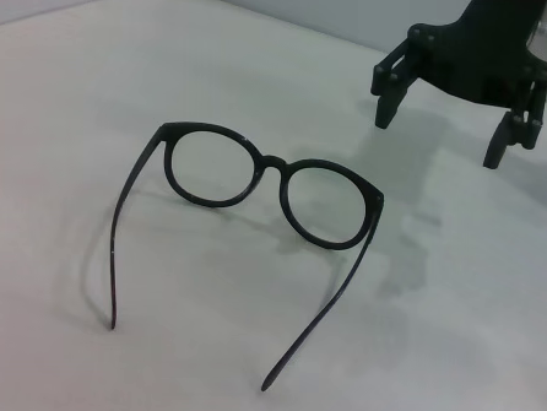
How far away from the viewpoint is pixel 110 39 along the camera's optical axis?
28.47 inches

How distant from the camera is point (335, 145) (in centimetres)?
61.7

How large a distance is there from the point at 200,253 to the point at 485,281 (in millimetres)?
182

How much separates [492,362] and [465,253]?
0.374 feet

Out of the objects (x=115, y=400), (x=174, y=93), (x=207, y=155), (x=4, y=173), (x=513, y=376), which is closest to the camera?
(x=115, y=400)

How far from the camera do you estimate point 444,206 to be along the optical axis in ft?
1.833

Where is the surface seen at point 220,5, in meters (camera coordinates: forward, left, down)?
(0.932, 0.067, -0.250)

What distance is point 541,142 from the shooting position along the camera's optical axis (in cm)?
73.3

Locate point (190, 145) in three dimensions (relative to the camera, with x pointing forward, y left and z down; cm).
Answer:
(55.8, 6.2, -4.5)

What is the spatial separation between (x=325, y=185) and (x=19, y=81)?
253mm

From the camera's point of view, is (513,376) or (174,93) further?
(174,93)

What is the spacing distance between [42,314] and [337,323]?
0.149 meters

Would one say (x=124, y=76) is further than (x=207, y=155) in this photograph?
Yes

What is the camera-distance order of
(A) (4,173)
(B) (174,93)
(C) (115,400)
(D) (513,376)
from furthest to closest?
(B) (174,93), (A) (4,173), (D) (513,376), (C) (115,400)

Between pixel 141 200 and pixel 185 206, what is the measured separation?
0.028 meters

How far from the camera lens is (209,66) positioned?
2.369 feet

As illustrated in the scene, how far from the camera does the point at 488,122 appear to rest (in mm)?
753

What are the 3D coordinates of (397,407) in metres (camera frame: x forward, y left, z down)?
(0.355, -0.059, 0.096)

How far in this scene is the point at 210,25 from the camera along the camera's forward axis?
2.776 feet

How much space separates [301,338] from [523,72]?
19.5cm

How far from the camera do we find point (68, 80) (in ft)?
2.020

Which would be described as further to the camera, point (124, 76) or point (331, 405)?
point (124, 76)

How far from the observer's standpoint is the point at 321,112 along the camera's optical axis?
68.0 cm
